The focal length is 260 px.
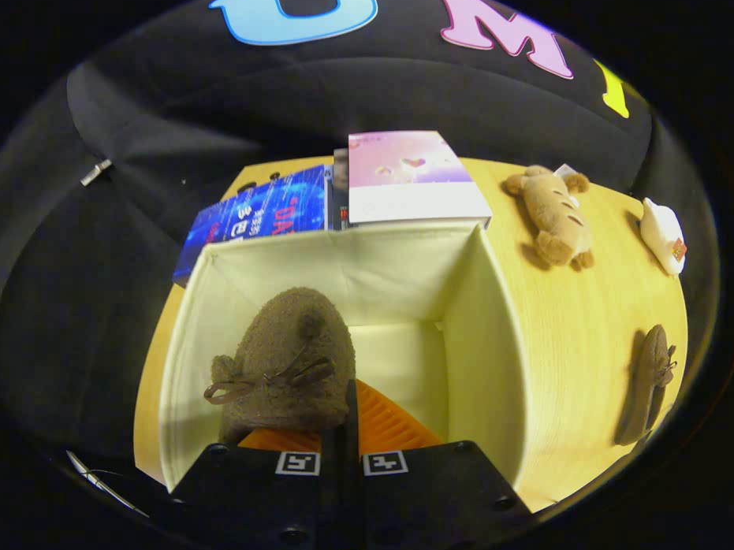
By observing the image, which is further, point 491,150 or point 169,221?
point 169,221

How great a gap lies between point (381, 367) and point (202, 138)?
0.709m

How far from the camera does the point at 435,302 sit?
23.7 centimetres

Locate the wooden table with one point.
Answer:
(574,319)

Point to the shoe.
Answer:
[290,362]

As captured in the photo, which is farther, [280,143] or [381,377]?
[280,143]

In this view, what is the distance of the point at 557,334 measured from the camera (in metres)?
0.262

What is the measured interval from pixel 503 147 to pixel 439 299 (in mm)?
528

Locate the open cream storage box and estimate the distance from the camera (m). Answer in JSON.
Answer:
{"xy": [495, 335], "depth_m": 0.136}

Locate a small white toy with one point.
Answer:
[662,234]

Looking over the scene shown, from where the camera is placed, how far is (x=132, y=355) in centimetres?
44.7

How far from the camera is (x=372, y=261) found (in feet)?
0.607

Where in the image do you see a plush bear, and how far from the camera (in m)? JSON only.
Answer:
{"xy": [554, 213], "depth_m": 0.300}

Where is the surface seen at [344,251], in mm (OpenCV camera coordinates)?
(-15, -18, 175)

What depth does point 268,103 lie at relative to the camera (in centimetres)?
41.4

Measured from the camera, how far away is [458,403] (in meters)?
0.193

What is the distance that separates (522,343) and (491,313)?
0.036 m

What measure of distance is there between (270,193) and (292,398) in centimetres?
33.7

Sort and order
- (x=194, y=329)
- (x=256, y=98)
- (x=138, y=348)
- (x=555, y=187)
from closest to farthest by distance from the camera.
(x=194, y=329), (x=555, y=187), (x=256, y=98), (x=138, y=348)

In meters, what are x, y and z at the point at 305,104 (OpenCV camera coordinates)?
(-0.120, -0.421, 0.426)

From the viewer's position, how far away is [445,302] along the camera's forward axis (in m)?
0.239

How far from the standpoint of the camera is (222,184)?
62.9 cm
